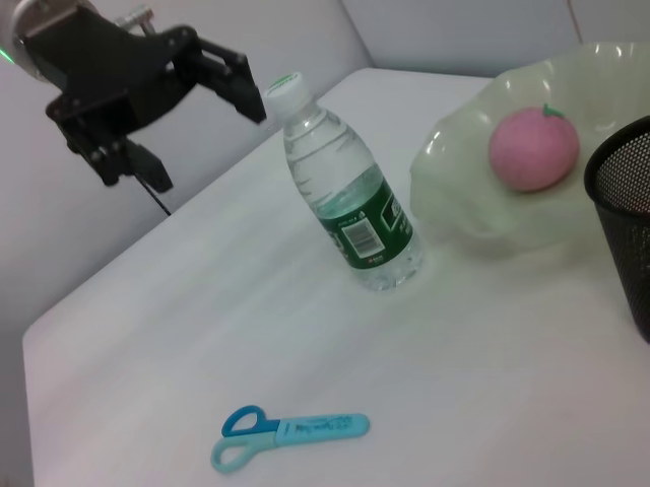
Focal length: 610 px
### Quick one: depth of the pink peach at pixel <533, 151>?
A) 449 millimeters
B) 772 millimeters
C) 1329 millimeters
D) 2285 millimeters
A)

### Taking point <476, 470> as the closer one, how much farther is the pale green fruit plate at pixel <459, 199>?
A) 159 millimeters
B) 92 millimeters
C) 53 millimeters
A)

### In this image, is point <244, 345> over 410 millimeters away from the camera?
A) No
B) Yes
B)

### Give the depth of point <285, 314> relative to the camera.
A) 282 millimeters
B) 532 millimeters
B)

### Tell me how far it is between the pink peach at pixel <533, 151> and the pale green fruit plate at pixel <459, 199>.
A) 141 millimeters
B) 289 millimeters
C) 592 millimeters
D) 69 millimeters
D)

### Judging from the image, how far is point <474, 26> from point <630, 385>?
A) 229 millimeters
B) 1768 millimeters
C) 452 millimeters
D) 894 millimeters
C)

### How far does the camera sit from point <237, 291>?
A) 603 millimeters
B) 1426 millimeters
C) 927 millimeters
A)

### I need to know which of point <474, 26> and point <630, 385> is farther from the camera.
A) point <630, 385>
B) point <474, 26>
B)

